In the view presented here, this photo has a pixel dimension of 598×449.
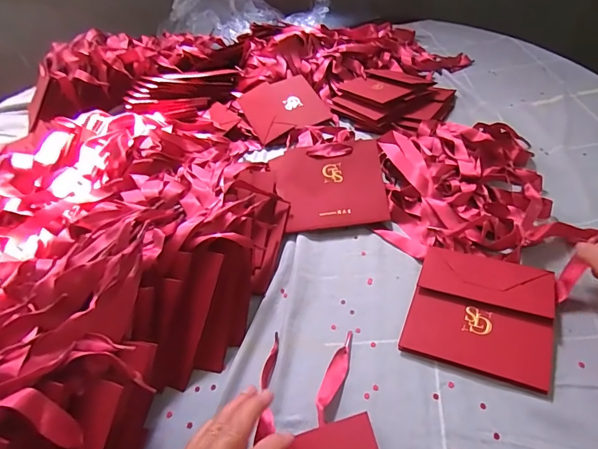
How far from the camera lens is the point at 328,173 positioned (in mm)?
569

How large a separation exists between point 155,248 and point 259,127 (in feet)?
1.298

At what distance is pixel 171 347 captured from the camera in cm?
40.8

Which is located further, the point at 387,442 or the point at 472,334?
the point at 472,334

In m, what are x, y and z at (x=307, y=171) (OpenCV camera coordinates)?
(0.015, -0.076, 0.574)

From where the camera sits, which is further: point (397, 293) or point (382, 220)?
point (382, 220)

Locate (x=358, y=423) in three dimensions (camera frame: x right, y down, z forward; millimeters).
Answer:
(52, 170, 336)

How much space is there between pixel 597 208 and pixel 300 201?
399 millimetres

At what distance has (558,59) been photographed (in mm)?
834

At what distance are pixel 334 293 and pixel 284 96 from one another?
47.2cm

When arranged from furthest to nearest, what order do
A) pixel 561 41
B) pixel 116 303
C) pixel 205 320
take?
pixel 561 41 → pixel 205 320 → pixel 116 303

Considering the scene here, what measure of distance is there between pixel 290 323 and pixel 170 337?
11.9 cm

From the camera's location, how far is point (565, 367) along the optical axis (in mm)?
349

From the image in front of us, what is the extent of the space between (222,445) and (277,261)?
241 millimetres

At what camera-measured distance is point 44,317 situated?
38.4 centimetres

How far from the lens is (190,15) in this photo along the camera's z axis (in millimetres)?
1260

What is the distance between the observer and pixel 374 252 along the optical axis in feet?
1.625

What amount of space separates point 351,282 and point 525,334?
0.193 metres

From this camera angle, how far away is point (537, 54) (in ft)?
2.804

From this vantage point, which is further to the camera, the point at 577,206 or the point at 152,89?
the point at 152,89

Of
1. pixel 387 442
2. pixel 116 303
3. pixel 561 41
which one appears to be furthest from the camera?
pixel 561 41

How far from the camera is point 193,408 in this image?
39.5 centimetres

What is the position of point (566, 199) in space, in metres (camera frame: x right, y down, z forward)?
(0.370, -0.035, 0.507)
